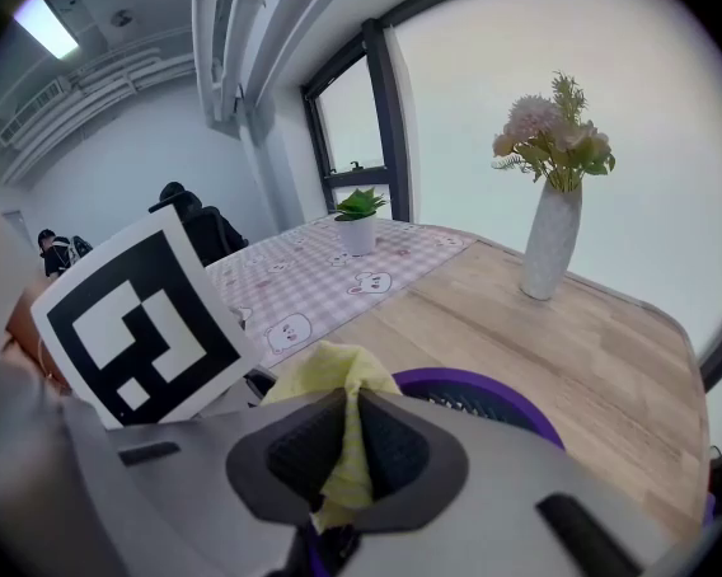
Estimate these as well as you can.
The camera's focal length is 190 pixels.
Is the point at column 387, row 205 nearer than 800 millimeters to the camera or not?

No.

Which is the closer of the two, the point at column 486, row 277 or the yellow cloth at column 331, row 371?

The yellow cloth at column 331, row 371.

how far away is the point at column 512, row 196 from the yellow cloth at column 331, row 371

958 millimeters.

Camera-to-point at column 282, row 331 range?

305 millimeters.

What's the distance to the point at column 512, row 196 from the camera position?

650 millimeters.

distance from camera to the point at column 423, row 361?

220 millimeters.

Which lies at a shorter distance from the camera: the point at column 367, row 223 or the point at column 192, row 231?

The point at column 367, row 223.

